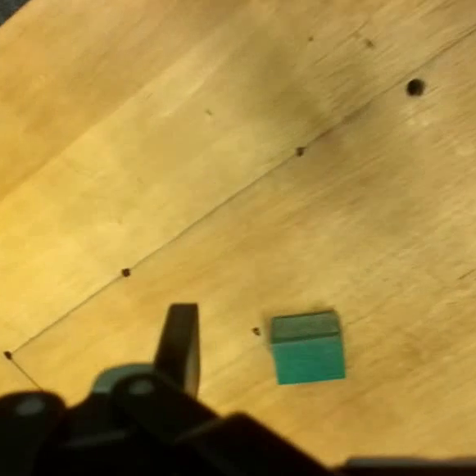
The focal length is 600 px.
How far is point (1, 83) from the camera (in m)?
0.341
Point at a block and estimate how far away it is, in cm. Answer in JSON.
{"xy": [307, 348], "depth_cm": 36.3}
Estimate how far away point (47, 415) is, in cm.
10.3
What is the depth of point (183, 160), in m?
0.349
